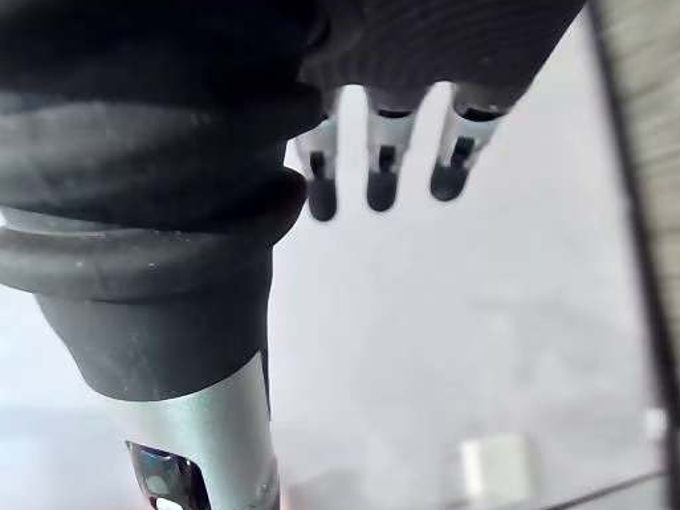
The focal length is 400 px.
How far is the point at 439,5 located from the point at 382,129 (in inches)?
2.99

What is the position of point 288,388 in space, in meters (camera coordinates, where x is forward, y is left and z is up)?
(0.462, 0.059, -0.154)

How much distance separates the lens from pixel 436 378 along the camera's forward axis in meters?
0.563

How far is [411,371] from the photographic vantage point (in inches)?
21.48

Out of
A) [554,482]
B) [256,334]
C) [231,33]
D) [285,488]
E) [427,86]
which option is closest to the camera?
[231,33]

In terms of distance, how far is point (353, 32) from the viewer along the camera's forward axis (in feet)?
0.208

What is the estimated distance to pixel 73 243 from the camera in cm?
5.1

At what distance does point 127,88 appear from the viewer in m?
0.044

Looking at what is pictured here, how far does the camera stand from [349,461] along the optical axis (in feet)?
1.562

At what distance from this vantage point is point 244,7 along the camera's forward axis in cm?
4.6

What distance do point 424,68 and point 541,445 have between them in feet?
2.327

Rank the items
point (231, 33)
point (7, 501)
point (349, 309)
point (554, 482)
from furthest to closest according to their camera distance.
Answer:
point (554, 482)
point (349, 309)
point (7, 501)
point (231, 33)

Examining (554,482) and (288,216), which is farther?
(554,482)

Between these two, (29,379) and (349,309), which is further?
(349,309)

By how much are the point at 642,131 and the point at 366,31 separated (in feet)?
2.120

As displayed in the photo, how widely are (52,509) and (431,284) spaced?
49.2 centimetres

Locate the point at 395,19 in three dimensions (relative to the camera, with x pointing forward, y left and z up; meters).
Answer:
(0.069, -0.010, 0.041)

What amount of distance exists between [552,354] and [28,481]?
2.332ft

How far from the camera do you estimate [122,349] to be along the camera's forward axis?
0.059 meters

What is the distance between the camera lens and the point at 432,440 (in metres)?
0.536

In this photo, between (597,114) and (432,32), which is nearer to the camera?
(432,32)

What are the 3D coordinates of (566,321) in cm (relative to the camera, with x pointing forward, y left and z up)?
(66.4, -38.1, -11.2)

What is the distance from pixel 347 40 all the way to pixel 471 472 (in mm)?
622
